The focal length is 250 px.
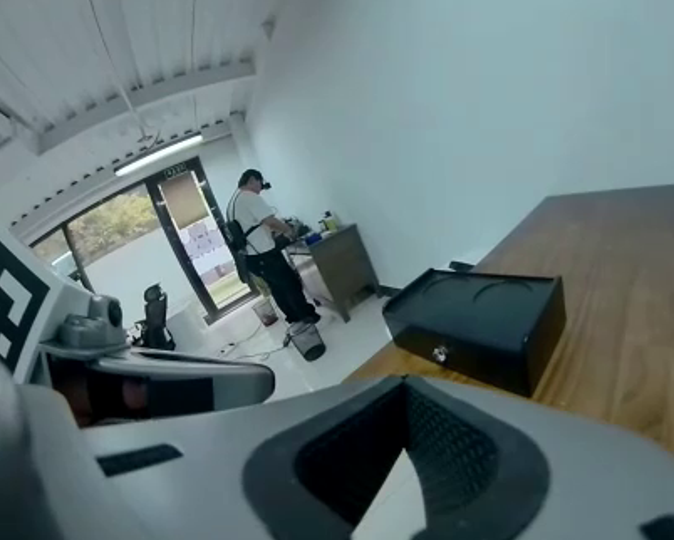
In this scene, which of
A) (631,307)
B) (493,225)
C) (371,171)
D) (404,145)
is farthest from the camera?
(371,171)

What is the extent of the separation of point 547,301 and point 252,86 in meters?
3.611

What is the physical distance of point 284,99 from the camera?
7.241 ft

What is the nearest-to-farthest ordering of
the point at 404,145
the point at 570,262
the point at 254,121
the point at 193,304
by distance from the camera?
the point at 570,262 → the point at 404,145 → the point at 254,121 → the point at 193,304

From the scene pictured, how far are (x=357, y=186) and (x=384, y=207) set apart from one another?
303 mm

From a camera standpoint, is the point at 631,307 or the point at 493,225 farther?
the point at 493,225

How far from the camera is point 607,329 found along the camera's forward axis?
0.661 feet

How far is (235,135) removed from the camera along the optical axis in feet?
12.109

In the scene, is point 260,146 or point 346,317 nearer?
point 346,317

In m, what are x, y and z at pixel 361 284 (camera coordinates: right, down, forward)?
(0.211, 0.127, 2.254)

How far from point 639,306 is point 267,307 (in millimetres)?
3078

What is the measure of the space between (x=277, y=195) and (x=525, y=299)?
377.2 centimetres

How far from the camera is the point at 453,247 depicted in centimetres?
131.8

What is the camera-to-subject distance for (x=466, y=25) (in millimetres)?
650

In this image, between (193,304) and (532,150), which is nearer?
(532,150)

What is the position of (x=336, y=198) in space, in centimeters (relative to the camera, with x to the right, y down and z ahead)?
(-2.0, -62.7, 222.3)

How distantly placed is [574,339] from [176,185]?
4.898 meters

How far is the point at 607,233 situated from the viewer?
1.149 feet

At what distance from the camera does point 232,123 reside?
3620 mm

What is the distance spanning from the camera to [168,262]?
396.7 centimetres

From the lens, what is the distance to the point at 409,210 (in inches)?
58.31

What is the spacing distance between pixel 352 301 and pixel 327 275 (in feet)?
1.402

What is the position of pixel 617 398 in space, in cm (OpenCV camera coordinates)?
(26.1, 13.5, 13.7)
